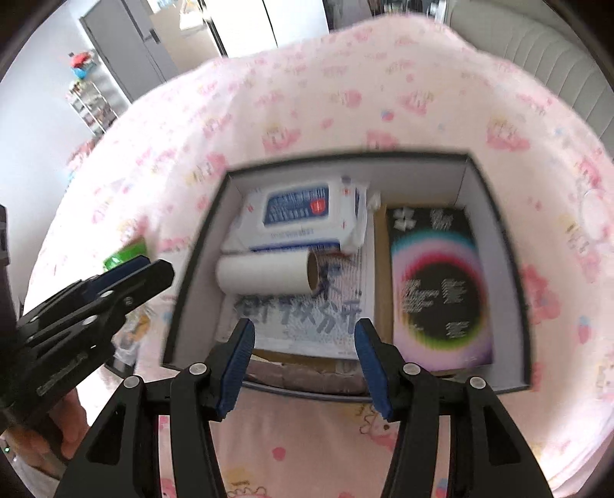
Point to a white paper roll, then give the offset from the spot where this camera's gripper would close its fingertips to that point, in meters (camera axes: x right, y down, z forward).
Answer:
(265, 274), offset (-0.040, -0.024, 0.108)

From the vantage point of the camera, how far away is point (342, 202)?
243 millimetres

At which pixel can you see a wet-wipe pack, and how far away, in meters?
[299, 211], 0.258 meters

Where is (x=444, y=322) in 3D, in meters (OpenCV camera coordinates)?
(0.134, 0.058, 0.192)

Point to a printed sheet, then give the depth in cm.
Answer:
[303, 322], 23.3 cm

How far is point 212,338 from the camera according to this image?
9.77 inches

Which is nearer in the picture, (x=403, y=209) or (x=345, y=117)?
(x=403, y=209)

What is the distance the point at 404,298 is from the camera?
214 millimetres

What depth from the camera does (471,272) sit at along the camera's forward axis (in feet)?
0.668

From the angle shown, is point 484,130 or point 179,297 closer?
point 179,297

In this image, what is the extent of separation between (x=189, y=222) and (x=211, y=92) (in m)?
0.558

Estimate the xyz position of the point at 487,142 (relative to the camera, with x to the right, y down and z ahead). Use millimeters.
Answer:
(292, -190, 254)

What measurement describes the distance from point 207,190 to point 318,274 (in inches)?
11.15

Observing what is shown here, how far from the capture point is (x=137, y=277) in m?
0.123

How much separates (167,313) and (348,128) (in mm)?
447

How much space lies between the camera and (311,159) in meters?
0.260

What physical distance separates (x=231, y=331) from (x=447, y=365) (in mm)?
229

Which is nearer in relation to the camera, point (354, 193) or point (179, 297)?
point (179, 297)

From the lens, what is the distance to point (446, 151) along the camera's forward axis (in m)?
0.213

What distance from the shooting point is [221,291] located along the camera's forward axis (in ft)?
0.896

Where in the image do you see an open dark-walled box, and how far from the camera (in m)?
(496, 217), 0.165 m
